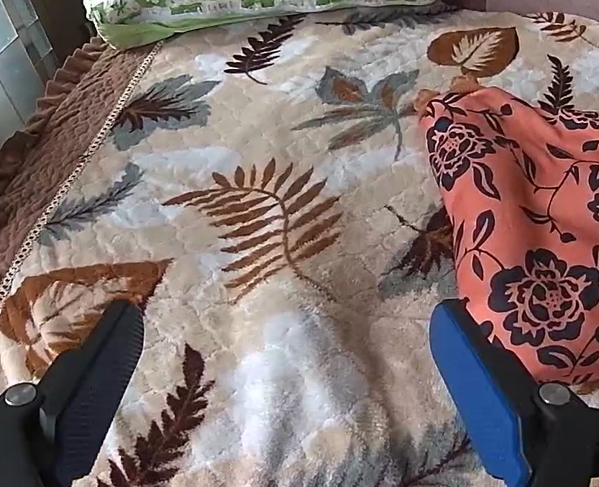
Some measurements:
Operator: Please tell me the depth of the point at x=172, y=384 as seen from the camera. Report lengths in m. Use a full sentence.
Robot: Measured from the camera, the point at x=172, y=384 is 0.294 meters away.
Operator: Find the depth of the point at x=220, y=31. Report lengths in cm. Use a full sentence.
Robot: In camera coordinates, the point at x=220, y=31 has a depth of 56.7 centimeters.
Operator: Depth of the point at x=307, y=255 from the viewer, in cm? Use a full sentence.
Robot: The point at x=307, y=255 appears at a camera distance of 32.3 centimeters.
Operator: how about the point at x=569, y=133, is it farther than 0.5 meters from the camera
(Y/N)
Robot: N
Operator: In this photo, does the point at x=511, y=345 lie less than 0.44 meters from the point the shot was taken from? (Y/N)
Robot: Y
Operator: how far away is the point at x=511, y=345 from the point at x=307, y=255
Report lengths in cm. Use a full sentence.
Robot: A string stretched from the point at x=307, y=255 to the point at x=511, y=345 would measure 15.8 centimeters.
